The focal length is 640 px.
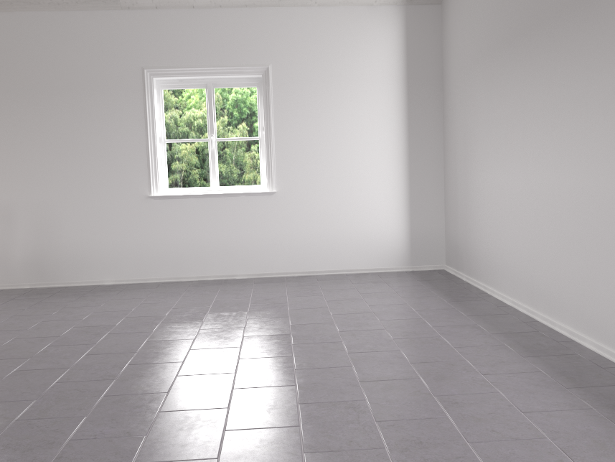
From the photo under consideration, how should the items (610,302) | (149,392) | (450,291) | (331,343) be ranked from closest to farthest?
(149,392) → (610,302) → (331,343) → (450,291)

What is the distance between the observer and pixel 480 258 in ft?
17.6

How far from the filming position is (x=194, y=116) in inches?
254

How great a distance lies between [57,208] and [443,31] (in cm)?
415

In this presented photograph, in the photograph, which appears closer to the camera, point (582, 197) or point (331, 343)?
point (582, 197)

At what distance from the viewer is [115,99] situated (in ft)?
20.3

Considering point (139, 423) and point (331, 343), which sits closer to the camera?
point (139, 423)

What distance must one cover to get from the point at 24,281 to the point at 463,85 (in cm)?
458

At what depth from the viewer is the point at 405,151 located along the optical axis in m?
6.38

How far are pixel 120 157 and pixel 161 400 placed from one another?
3820 mm

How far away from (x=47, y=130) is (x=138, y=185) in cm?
100

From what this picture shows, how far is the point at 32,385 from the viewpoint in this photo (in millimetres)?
3217

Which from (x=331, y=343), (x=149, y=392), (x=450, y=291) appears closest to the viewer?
(x=149, y=392)

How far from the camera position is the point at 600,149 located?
331cm

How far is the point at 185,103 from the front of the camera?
6435 millimetres

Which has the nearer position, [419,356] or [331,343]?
[419,356]

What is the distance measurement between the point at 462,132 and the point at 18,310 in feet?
13.4

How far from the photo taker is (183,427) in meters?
2.59

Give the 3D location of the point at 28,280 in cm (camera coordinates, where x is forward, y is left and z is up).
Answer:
(630, 274, -49)

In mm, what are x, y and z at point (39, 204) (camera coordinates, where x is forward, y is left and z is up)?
(6240, 2602, 258)

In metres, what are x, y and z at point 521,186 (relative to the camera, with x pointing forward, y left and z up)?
(4.40, -1.49, 0.31)

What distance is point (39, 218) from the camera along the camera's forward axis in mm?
6252

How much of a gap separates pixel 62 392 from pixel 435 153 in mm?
4416
